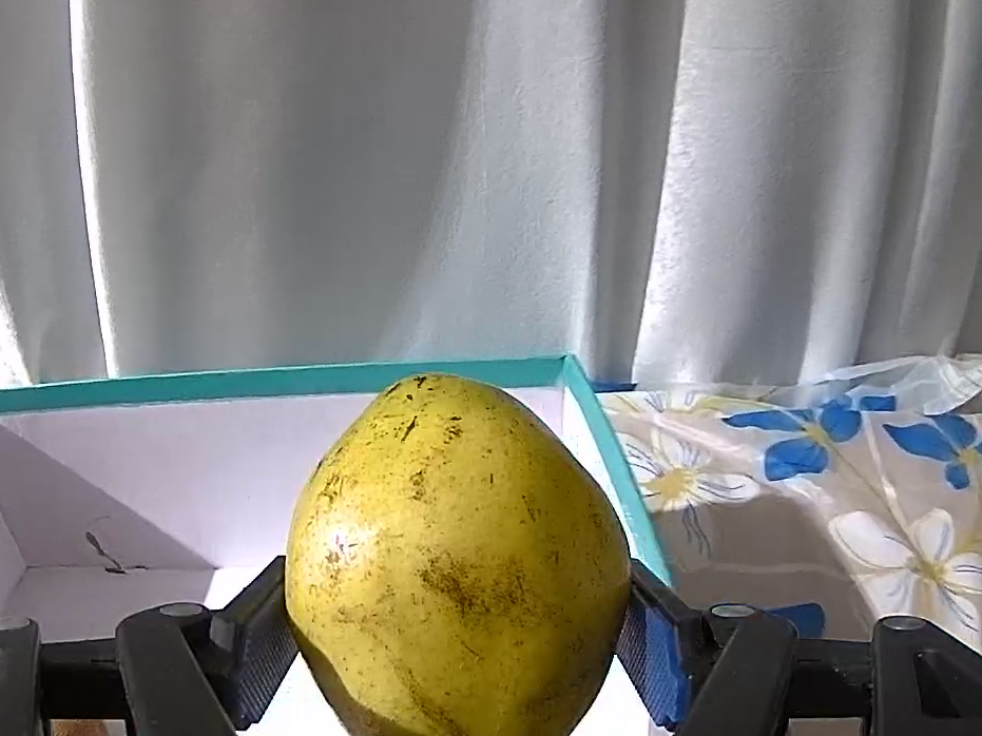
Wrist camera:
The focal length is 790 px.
which is deeper the yellow fruit at pixel (x=457, y=563) or the box
Use a full sentence.

Of the yellow fruit at pixel (x=457, y=563) and the box, the one with the larger depth is the box.

Determine whether the yellow fruit at pixel (x=457, y=563) is narrower than 0.1 m. Answer yes or no.

yes

